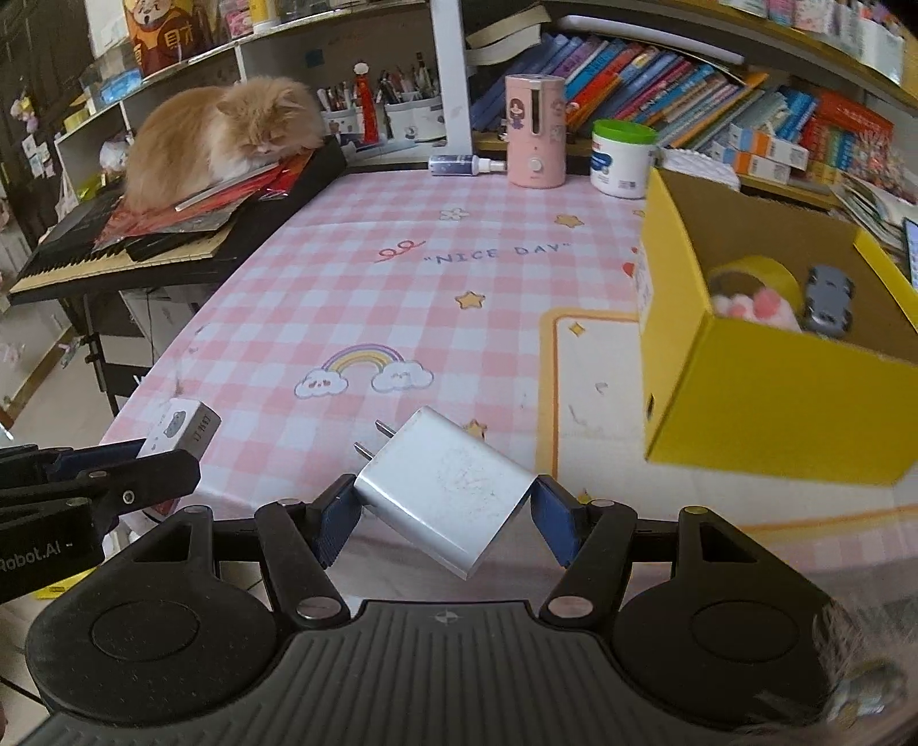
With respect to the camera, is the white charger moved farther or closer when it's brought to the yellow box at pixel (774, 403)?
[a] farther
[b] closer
[a] farther
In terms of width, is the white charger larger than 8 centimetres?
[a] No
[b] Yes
[a] No
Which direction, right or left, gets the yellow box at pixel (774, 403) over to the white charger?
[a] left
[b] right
[a] left
